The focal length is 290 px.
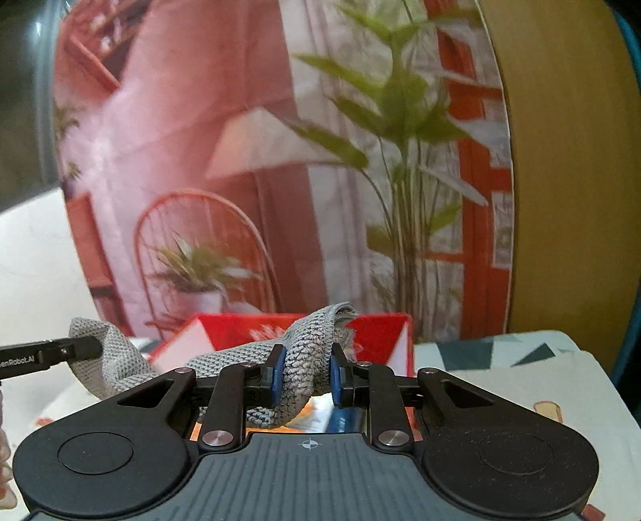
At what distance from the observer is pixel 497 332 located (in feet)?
1.777

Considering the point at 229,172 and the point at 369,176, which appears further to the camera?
the point at 229,172

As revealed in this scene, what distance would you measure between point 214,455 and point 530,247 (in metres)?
0.609

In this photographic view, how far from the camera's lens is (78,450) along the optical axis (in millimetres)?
40

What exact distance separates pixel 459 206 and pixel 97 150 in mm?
914

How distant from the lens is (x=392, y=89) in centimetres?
43.5

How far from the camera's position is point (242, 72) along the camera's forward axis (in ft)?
1.580

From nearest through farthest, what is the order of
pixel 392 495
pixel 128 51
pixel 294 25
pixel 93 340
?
pixel 392 495
pixel 93 340
pixel 294 25
pixel 128 51

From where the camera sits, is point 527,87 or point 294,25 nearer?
point 527,87

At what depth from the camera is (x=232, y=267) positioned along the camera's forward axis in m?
0.661

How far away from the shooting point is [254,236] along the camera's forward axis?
0.619m

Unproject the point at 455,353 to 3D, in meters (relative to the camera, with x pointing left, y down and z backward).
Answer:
(-0.245, 0.123, -0.440)

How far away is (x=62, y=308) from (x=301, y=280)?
1.023m

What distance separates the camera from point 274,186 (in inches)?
22.25

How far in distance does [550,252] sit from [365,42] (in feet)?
1.693

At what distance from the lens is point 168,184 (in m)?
0.622

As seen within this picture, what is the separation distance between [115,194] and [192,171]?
28.2cm

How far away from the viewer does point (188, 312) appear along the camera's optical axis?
0.754 meters

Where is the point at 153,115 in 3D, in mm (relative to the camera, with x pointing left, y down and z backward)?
(360, -384, -562)

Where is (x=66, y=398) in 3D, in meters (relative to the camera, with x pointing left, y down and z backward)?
(0.501, 0.250, -0.435)

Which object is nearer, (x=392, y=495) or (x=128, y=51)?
(x=392, y=495)

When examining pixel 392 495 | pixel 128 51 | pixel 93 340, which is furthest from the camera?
pixel 128 51

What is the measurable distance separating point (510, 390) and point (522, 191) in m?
0.352
